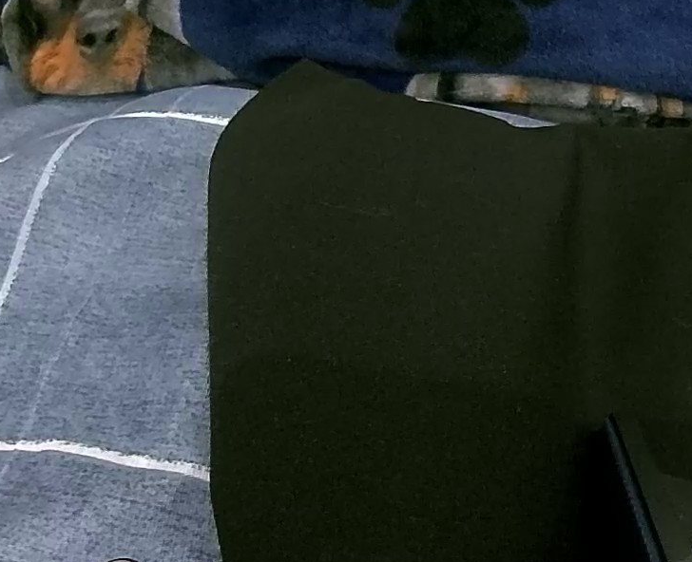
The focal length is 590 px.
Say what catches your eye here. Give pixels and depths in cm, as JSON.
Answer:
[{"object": "black woven pants", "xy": [593, 317], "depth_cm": 12.7}]

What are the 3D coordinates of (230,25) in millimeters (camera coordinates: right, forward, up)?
(-50, 209, 98)

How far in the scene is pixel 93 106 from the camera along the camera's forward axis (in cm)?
22.8

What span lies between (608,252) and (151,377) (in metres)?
0.12

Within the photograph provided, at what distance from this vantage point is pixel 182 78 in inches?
8.81

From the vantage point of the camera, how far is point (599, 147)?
15.8 cm

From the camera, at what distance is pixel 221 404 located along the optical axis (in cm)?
10.6

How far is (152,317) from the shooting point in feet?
0.50

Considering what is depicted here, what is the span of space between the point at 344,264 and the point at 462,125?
0.207ft

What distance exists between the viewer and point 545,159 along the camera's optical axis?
15.4 centimetres

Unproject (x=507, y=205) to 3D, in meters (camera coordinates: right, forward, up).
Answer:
(0.040, 0.141, 0.019)

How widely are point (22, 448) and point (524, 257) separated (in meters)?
0.13

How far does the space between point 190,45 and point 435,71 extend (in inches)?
3.94

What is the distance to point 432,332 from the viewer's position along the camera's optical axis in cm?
11.8

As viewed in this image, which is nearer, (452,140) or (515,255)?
(515,255)

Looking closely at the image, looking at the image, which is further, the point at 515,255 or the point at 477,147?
the point at 477,147

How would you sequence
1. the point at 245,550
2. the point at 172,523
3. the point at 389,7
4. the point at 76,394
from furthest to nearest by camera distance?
the point at 389,7, the point at 76,394, the point at 172,523, the point at 245,550

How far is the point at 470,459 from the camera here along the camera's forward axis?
104 millimetres
